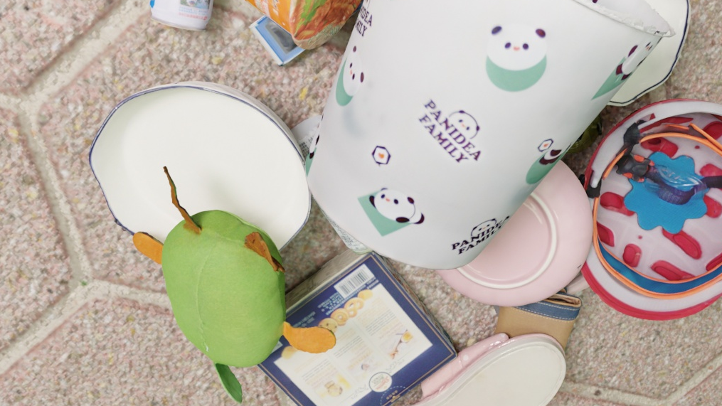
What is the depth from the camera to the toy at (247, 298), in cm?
61.0
